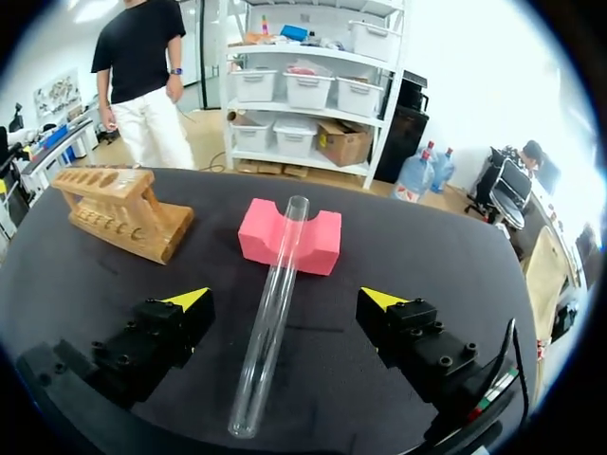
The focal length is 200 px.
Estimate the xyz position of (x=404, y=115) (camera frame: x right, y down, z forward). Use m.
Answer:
(0.848, -0.788, 1.172)

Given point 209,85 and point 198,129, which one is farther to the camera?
point 209,85

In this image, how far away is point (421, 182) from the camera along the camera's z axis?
1.192m

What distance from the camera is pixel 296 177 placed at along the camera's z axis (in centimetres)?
156.8

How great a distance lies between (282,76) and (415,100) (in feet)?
3.542

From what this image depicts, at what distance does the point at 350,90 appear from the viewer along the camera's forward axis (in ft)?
3.289

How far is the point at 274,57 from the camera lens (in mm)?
1263

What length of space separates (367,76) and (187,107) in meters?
3.161

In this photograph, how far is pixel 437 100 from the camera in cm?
120.5

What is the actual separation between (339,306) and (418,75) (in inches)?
73.57

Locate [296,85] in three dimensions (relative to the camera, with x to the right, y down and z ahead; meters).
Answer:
(0.032, -0.801, 0.998)

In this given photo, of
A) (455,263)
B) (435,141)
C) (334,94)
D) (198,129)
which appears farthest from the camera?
(198,129)

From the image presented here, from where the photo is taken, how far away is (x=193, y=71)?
8.050 feet

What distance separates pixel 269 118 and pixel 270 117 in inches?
1.41

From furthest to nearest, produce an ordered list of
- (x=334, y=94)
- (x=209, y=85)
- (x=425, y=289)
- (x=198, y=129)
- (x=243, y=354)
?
1. (x=209, y=85)
2. (x=198, y=129)
3. (x=334, y=94)
4. (x=425, y=289)
5. (x=243, y=354)

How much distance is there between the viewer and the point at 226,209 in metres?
0.218

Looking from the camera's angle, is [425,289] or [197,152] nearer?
[425,289]

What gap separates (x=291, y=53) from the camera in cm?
121.9

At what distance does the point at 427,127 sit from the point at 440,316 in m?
1.992

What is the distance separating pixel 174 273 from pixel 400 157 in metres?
1.726

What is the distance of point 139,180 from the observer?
114mm

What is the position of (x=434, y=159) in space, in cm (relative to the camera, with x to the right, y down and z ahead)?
(119.6, -50.6, 129.8)

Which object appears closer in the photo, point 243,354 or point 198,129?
point 243,354
